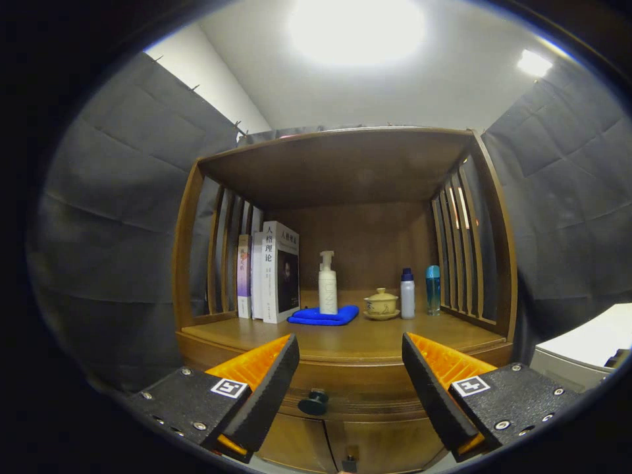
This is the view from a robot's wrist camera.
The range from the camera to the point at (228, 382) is 2.9 inches.
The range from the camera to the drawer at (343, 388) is 8.3 inches.
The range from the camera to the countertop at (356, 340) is 12.5 inches.
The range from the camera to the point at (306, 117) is 89.8 inches.
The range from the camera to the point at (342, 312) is 18.5 inches.
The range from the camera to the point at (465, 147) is 11.3 inches.
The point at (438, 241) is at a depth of 20.8 inches.
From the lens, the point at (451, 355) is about 3.5 inches away.
